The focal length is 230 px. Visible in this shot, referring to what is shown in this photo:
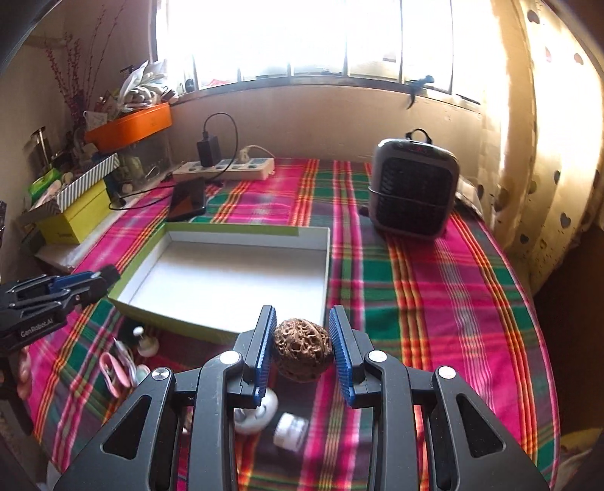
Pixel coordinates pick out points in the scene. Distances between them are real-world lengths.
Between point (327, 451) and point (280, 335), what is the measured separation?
118 millimetres

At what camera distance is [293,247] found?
11.64 inches

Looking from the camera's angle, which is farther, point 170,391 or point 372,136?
point 372,136

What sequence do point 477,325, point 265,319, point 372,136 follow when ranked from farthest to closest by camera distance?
point 372,136
point 477,325
point 265,319

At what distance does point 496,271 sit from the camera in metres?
0.252

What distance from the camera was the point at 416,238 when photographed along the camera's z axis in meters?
0.310

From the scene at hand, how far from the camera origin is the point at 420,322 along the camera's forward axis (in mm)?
208

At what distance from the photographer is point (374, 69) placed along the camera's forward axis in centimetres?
43.9

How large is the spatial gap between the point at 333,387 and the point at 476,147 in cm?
66.5

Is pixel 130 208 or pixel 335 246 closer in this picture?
pixel 335 246

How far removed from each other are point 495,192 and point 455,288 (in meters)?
0.260

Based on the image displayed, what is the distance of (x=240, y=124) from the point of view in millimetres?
564

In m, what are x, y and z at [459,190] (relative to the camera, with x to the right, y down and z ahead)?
(0.301, -0.108, 0.364)

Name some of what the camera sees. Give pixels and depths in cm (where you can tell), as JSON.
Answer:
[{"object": "small white cylinder", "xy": [291, 432], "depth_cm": 12.0}, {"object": "brown wrinkled walnut", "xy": [302, 350], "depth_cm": 9.1}, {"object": "tabletop", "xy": [453, 303], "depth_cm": 22.0}, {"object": "white box", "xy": [323, 265]}]

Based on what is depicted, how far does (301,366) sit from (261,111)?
612mm

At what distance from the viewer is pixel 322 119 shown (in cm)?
52.9

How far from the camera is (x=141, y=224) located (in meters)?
0.369

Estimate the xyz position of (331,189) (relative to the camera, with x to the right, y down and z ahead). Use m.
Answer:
(0.057, -0.107, 0.433)
